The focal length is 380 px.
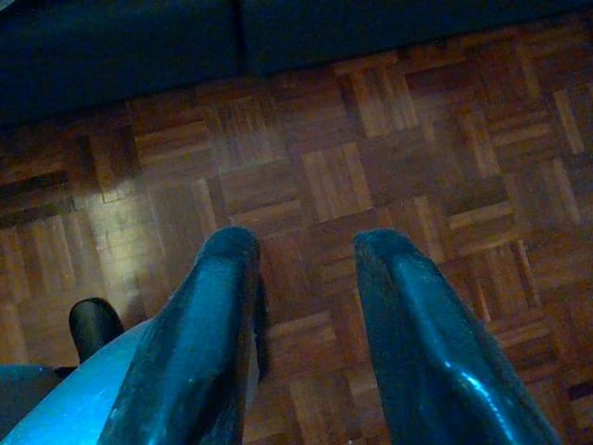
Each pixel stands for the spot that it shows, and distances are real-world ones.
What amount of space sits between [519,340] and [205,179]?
650 mm

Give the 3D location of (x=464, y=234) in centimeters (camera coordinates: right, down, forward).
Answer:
(31.9, 3.3, 69.6)

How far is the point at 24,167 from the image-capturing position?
65.1cm

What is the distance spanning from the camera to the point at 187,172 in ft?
2.18

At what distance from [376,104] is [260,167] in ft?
0.83

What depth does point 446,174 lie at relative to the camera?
70.4cm

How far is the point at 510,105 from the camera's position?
72.7 centimetres

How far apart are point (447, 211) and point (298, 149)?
30.4 cm

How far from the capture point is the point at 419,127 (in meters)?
0.71

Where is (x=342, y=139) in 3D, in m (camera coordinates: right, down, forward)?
(0.087, -0.144, 0.694)

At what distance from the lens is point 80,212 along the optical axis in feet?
2.13

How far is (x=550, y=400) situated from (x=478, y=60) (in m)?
0.66

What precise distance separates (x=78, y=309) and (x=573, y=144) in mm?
965

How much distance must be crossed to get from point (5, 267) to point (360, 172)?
649mm

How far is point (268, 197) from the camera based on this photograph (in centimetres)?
67.5

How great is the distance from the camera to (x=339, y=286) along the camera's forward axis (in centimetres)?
66.6

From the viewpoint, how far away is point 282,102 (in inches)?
27.19

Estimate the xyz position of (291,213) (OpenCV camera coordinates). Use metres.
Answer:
(-0.008, -0.005, 0.675)
